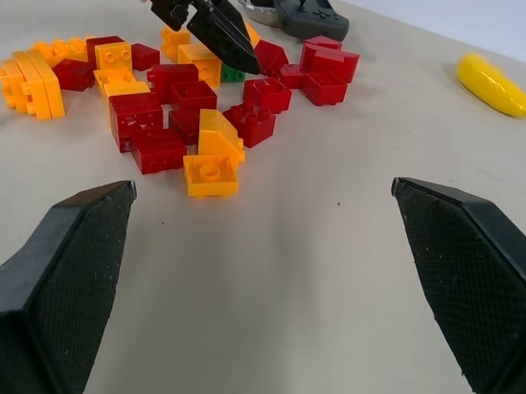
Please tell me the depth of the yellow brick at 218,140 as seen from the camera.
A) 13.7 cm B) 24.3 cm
B
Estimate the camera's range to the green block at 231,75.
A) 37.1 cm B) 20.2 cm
A
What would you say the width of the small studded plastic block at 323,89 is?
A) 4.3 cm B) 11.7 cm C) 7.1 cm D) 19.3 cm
A
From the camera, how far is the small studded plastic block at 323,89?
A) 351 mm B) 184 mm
A
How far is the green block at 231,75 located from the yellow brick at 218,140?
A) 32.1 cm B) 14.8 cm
B
